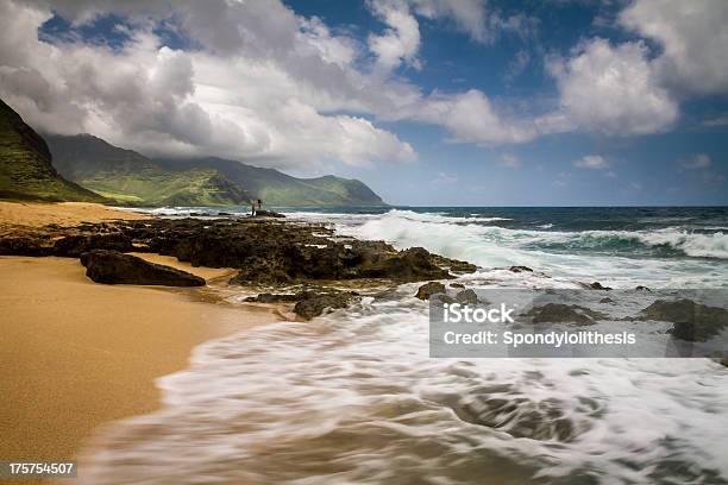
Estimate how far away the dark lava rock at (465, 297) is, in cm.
705.9
